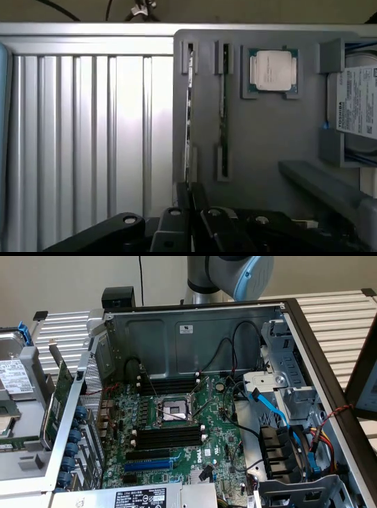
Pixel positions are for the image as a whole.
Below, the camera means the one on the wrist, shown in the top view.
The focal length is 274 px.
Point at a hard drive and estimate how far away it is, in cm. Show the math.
Pixel: (366, 105)
Endpoints: (357, 52), (357, 154)
Size in pixels = 154 - 52 = 102 px
Actual size ≈ 9.3 cm
Distance = focal length × actual size / size in pixels = 274 × 9.3 / 102 = 25.0 cm
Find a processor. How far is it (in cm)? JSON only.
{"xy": [272, 70], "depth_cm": 28.6}
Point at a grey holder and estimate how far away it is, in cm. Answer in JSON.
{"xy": [257, 141], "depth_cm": 29.9}
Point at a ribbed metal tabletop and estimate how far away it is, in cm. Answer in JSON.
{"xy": [91, 126], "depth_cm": 30.6}
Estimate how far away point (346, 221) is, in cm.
25.1
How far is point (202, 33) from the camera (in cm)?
29.9
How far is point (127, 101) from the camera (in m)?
0.308
